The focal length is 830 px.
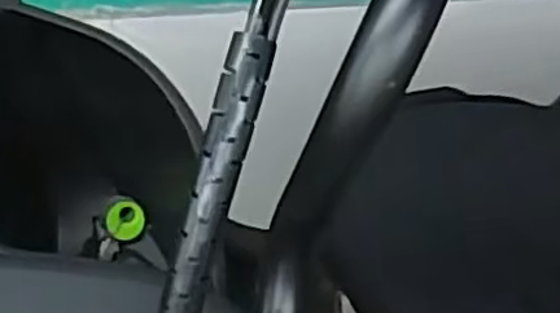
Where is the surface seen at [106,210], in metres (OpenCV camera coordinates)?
(-0.131, 0.040, 0.644)

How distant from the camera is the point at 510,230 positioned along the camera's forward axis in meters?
0.50

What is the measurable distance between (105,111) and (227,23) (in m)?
0.79

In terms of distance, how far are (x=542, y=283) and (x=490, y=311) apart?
37 millimetres

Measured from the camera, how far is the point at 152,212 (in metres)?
0.67

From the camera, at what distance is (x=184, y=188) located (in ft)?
2.18

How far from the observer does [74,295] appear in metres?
0.42

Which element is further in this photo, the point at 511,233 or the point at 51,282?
the point at 511,233

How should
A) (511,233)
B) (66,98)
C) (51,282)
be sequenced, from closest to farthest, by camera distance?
(51,282) → (511,233) → (66,98)

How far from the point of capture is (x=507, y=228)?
499 millimetres

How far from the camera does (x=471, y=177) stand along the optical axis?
50.0cm

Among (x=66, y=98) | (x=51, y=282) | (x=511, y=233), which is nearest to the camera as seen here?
(x=51, y=282)

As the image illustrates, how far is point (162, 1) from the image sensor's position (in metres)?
1.42

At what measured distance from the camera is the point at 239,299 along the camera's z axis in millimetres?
423

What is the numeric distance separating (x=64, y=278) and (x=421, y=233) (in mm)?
215

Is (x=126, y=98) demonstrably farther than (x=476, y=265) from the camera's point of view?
Yes

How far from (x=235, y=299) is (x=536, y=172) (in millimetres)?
201

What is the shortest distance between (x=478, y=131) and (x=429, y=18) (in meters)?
0.25

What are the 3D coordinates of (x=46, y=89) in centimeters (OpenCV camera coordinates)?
(-16.8, -4.8, 60.2)

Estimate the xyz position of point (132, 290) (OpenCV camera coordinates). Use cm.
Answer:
(-7.2, 6.5, 41.9)

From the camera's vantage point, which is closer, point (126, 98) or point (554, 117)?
point (554, 117)

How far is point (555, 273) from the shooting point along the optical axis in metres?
0.50

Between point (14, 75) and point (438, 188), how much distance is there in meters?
0.30
